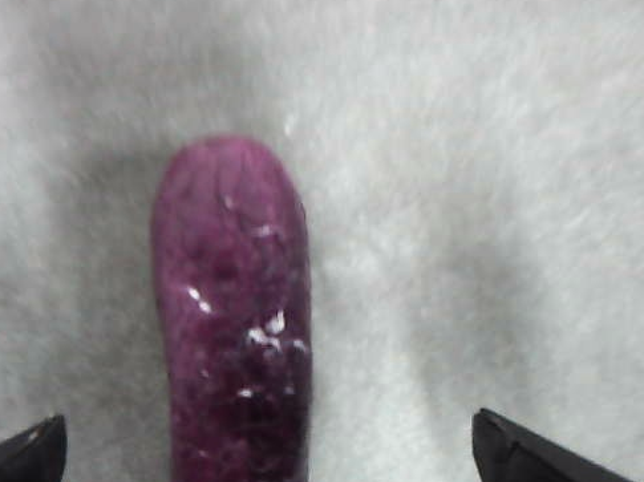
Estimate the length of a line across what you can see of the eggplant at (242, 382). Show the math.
Actual span ≈ 3.4 cm
Edges: (169, 386), (311, 379)
Span in pixels = √((311 − 169)² + (386 − 379)²) = 142 px
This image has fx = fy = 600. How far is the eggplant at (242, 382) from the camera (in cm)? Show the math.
Distance from the camera = focal length × actual span ÷ span in pixels = 600 × 3.4 ÷ 142 = 14.4 cm
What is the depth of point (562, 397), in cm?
17.5
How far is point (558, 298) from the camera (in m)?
0.179
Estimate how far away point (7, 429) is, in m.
0.171
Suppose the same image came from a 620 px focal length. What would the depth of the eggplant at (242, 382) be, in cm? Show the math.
Distance from the camera = focal length × actual span ÷ span in pixels = 620 × 3.4 ÷ 142 = 14.8 cm
